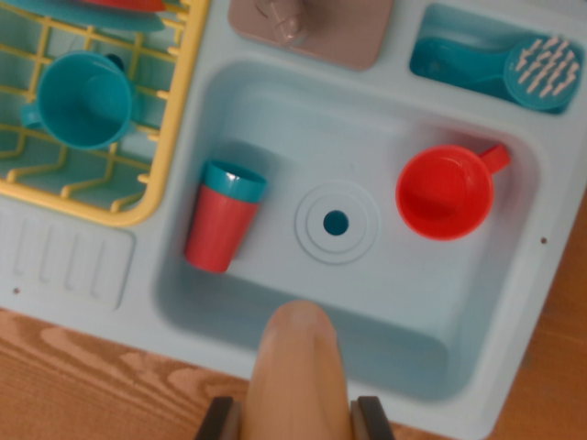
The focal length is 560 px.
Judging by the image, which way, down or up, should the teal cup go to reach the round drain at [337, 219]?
down
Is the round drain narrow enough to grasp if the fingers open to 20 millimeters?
no
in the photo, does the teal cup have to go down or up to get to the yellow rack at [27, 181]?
down
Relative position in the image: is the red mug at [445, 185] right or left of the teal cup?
right
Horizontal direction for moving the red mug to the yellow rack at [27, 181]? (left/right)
left
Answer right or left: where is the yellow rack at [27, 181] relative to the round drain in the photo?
left
